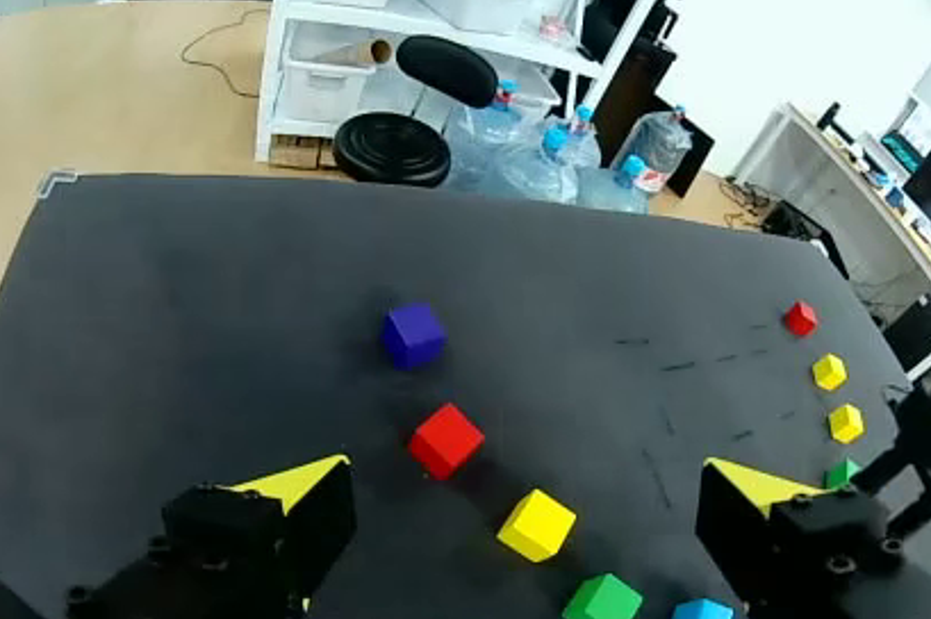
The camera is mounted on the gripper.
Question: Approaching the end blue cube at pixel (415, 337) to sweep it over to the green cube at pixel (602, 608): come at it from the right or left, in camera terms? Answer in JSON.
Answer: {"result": "left"}

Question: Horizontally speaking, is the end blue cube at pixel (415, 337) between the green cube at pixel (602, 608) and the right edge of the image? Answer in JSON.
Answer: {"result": "no"}

